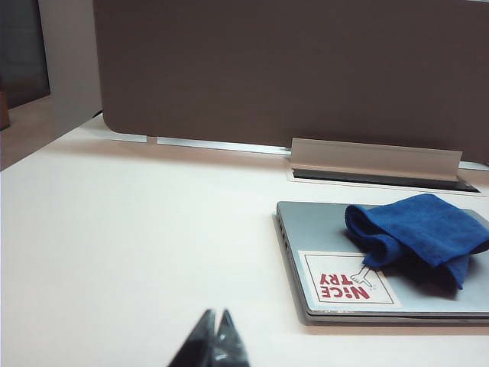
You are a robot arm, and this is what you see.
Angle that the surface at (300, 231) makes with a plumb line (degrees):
89
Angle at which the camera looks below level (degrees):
24
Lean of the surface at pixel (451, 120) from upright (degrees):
4
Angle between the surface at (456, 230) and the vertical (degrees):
74
